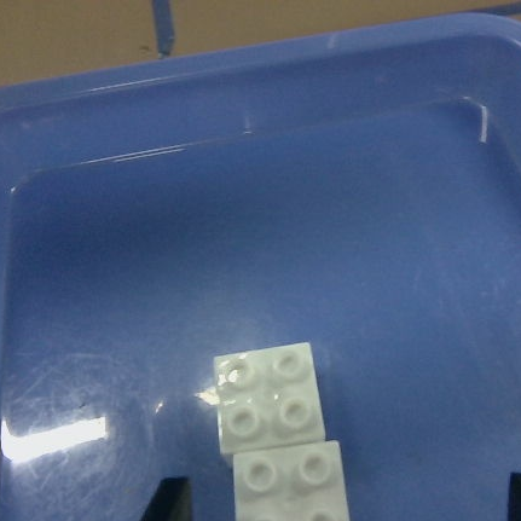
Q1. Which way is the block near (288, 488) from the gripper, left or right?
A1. left

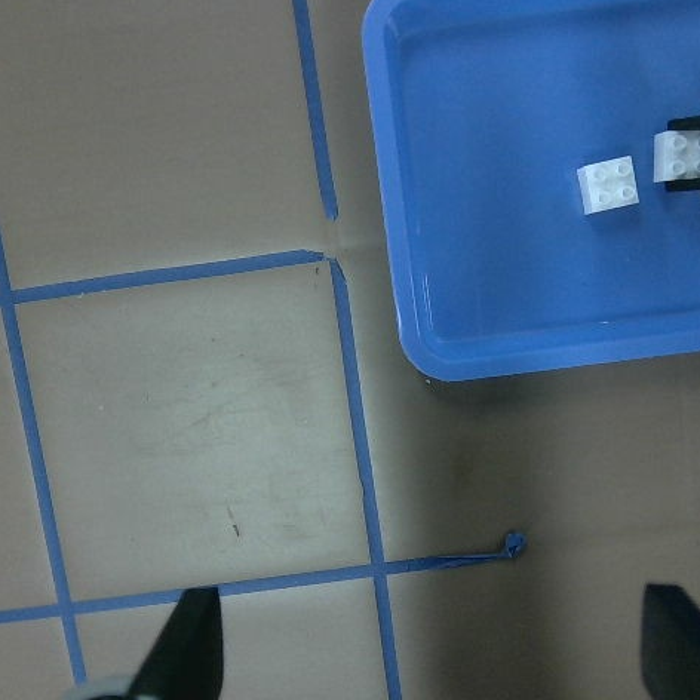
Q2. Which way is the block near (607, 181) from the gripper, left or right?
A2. right

